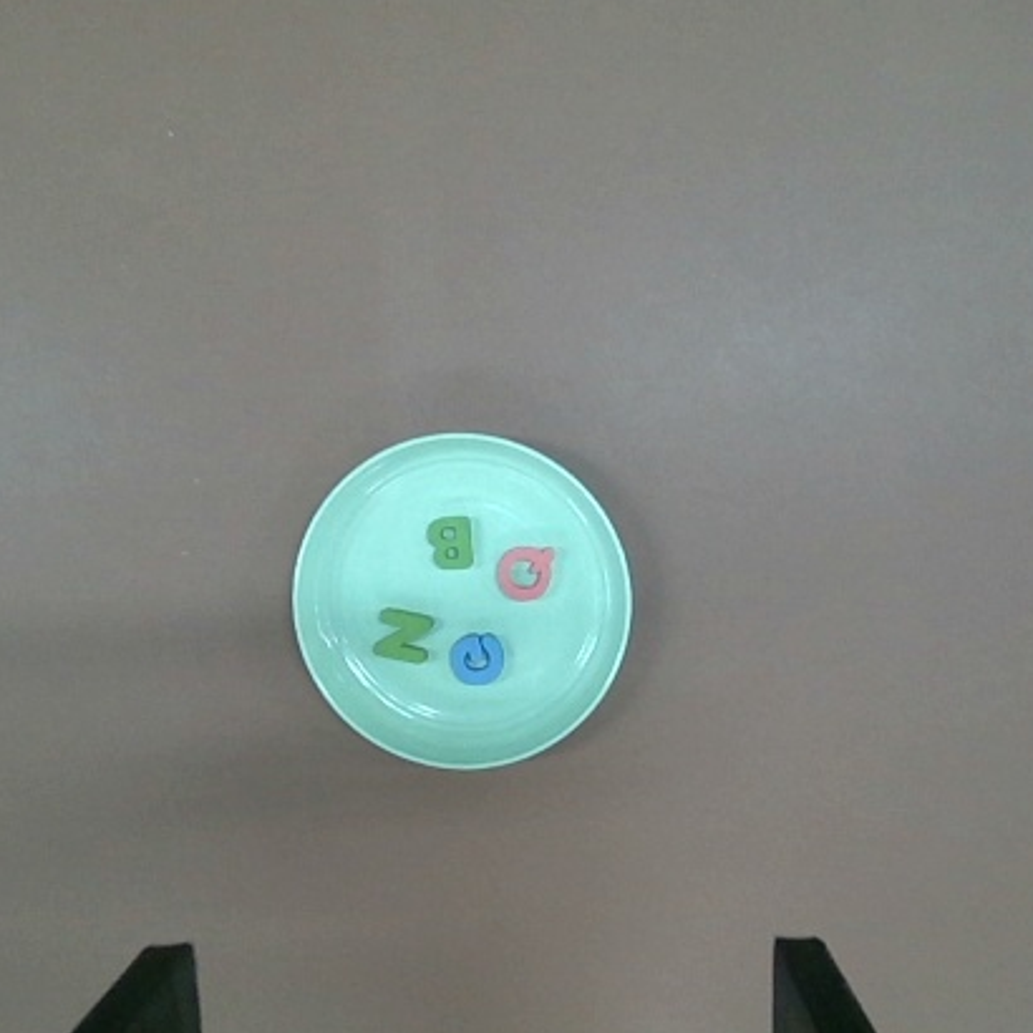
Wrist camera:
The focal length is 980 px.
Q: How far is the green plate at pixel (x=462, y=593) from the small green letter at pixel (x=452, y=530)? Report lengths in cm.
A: 3.8 cm.
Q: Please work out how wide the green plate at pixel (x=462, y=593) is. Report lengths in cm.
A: 19.7 cm.
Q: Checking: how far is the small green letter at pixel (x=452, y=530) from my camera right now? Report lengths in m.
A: 0.584 m.
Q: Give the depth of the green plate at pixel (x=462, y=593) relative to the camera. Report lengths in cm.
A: 58.9 cm.
